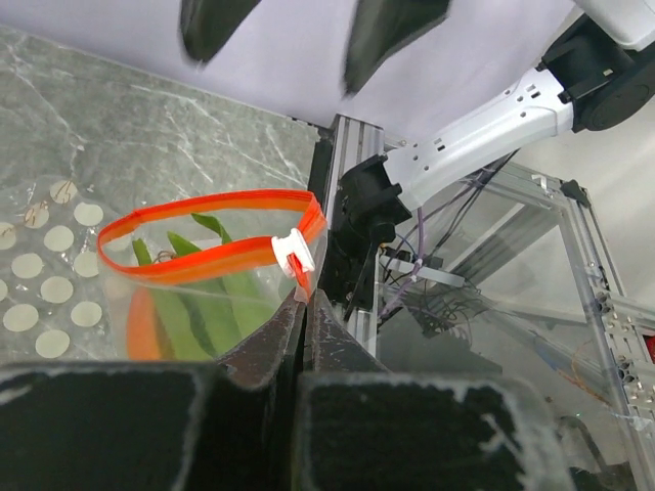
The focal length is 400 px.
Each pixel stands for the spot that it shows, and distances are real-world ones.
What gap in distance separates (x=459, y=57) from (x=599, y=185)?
0.591 metres

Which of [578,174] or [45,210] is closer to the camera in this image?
[45,210]

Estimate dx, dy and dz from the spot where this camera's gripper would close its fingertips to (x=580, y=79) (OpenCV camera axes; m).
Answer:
(0.240, -0.179, 0.226)

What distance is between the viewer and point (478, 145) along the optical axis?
41.8 centimetres

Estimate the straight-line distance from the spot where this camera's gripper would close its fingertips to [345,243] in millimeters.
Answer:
394

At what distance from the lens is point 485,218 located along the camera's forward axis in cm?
92.2

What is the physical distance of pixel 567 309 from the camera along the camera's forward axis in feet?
2.715

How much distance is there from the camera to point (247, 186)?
59.5cm

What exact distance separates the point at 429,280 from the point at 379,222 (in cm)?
73.8

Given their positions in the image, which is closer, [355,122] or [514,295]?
[355,122]

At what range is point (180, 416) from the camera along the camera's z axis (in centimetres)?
3.5

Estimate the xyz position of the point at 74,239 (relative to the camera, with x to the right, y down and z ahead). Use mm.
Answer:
(-298, -10, 469)

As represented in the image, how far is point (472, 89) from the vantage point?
68.8 cm

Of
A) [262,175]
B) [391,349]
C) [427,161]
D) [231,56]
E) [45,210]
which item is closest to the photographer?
[427,161]

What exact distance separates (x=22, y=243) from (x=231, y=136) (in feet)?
1.064

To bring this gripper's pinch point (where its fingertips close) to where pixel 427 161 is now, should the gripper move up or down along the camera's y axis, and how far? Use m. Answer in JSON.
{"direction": "up", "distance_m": 0.115}

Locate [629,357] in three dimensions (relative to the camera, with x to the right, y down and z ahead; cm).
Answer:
(48.9, 17.7, 63.9)

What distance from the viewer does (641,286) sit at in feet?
4.430

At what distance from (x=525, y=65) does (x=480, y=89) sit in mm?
75

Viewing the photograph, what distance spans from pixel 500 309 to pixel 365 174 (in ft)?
2.313

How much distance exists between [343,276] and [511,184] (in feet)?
1.542

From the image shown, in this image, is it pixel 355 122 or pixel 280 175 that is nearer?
pixel 280 175

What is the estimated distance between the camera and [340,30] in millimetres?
622

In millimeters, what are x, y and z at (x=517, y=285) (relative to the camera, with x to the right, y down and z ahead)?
(502, 99, 1048)

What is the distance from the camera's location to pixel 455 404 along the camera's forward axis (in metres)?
0.032

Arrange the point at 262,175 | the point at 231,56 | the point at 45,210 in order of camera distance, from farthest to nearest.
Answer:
the point at 231,56 > the point at 262,175 > the point at 45,210

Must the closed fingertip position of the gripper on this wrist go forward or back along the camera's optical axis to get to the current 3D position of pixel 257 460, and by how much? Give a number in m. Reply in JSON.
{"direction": "back", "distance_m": 0.092}
